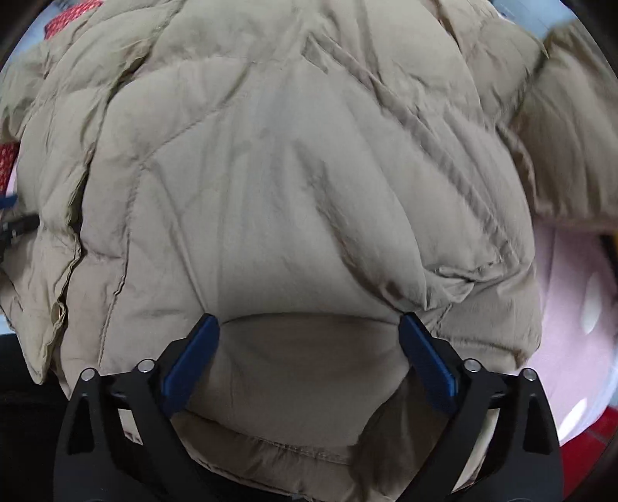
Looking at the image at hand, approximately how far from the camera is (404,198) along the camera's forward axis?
0.118 metres

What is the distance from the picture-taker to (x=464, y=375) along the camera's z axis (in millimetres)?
58

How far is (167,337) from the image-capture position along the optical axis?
11.7cm

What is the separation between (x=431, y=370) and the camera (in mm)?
72

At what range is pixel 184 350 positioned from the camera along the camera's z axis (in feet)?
0.252

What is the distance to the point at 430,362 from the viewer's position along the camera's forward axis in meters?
0.073

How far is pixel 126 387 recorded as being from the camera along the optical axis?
4.9 centimetres

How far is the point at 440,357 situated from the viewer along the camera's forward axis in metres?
0.071
